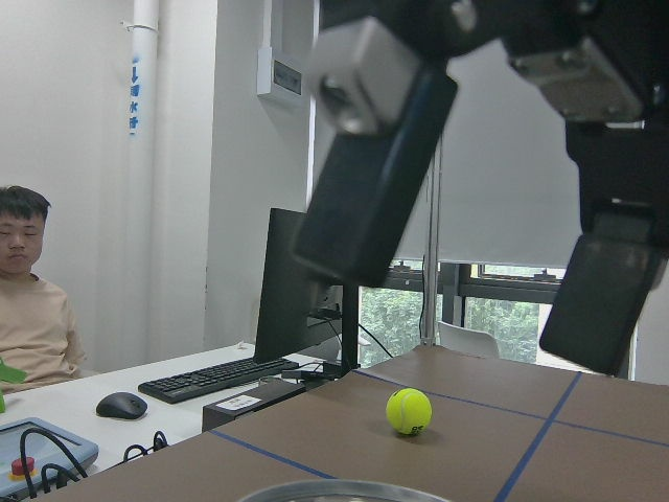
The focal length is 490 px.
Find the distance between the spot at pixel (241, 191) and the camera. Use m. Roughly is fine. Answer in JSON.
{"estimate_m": 2.4}
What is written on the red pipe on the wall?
The pipe on the wall is white, not red, and it has blue characters and an arrow on it.
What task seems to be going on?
Probably picking up a tennis ball.
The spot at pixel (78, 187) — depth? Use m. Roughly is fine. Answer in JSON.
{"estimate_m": 2.3}
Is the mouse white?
No, it's black.
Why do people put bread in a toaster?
To make it warm, brown and crisp.
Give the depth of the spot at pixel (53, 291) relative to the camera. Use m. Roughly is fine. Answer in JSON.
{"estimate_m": 1.7}
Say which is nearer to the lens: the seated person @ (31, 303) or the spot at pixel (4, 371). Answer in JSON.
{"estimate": "spot at pixel (4, 371)"}
